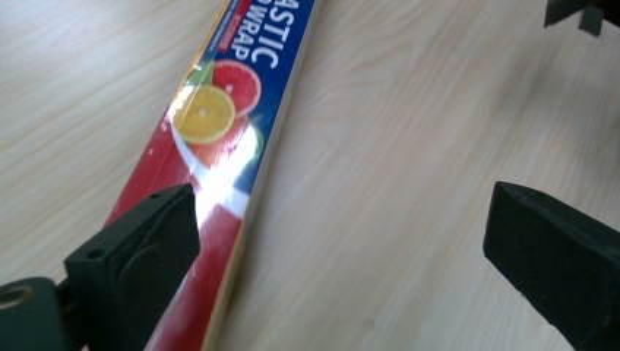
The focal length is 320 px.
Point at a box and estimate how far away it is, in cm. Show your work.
Pixel: (209, 146)
Edges: (146, 149), (259, 183)
Size in the image = sqrt((259 - 146)^2 + (183 - 149)^2) = 118 px
True size: about 5.1 cm
Distance from the camera = focal length * true size / size in the image = 320 * 5.1 / 118 = 13.8 cm
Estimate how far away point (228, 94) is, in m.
0.150
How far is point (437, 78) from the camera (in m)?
0.251
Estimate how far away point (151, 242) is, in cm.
6.9
